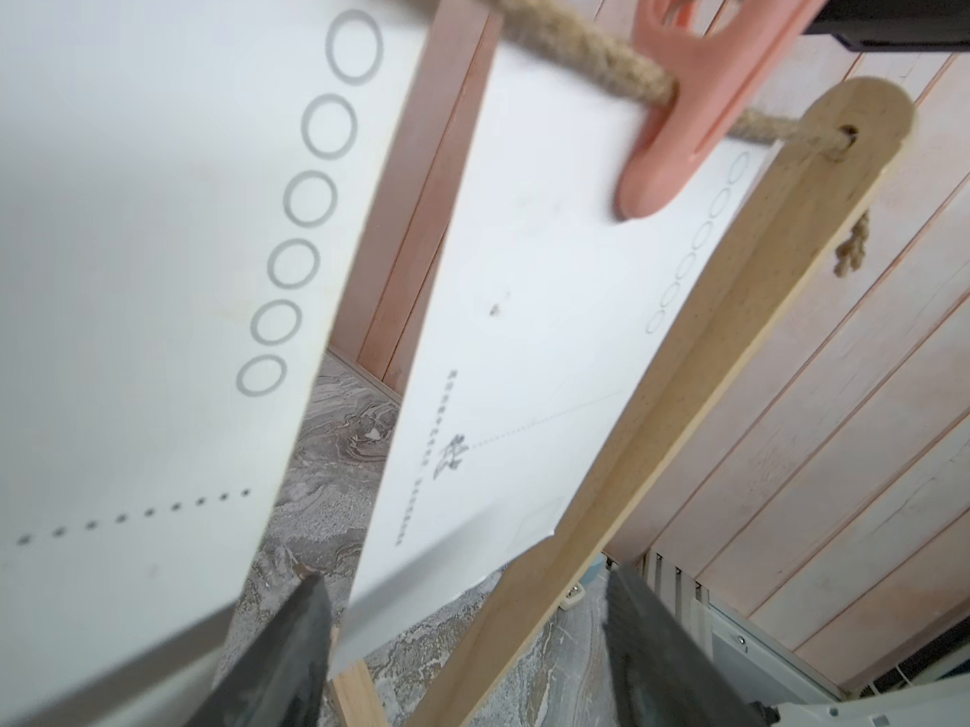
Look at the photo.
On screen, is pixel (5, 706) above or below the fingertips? Pixel (5, 706) appears below the fingertips in the photo.
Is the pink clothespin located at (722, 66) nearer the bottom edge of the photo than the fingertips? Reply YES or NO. NO.
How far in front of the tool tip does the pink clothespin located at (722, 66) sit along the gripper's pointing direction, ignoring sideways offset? Around 1.9 centimeters to go.
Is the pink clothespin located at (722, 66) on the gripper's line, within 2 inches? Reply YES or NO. NO.
